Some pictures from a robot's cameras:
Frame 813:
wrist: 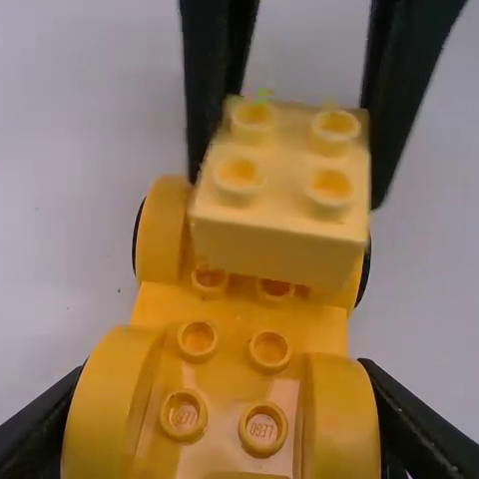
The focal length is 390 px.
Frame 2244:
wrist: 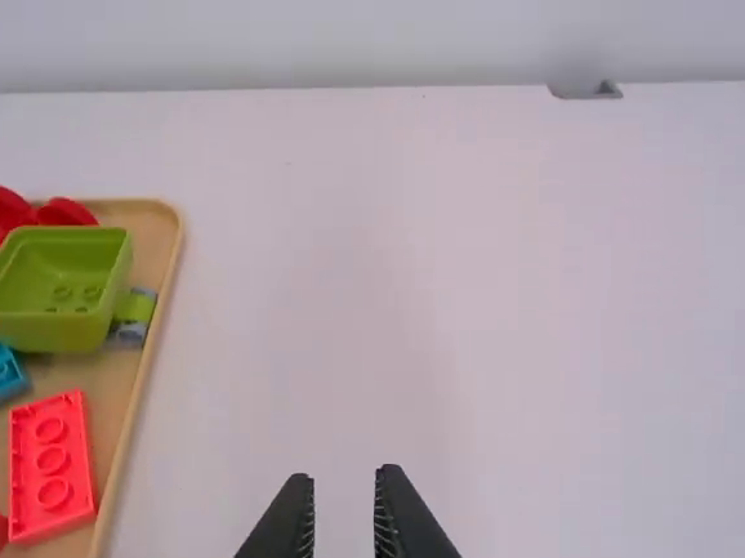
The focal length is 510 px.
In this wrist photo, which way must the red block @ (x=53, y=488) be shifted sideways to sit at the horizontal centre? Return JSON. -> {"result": "right"}
